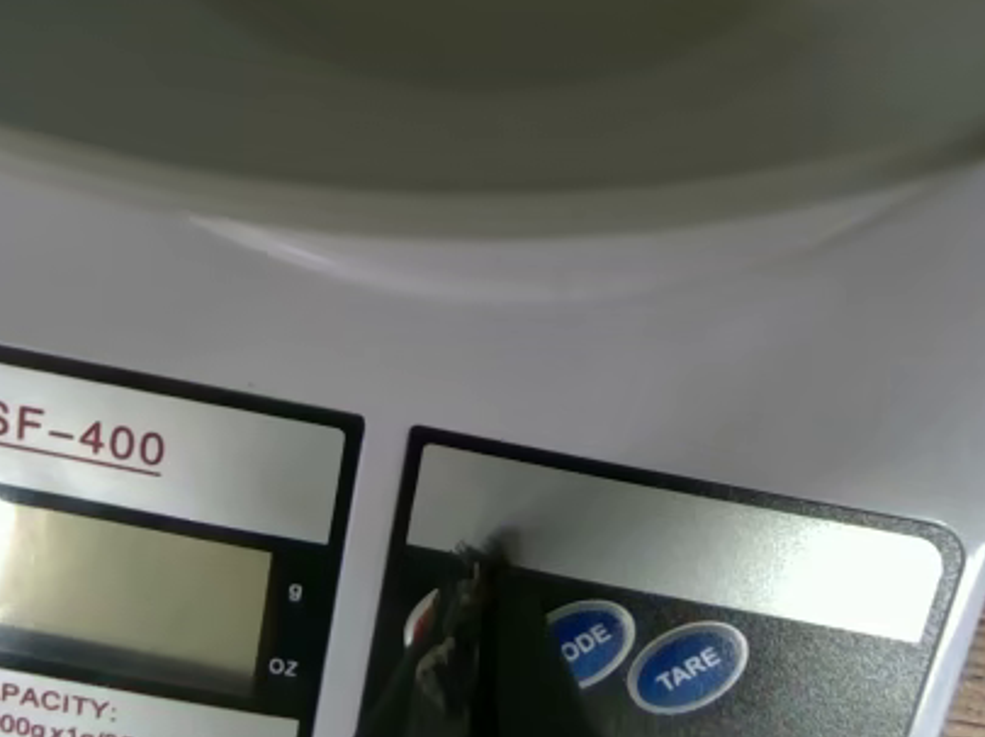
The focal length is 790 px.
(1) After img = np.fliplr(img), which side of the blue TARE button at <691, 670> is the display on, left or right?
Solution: Right.
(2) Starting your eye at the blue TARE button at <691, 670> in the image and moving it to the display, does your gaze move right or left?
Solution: Left.
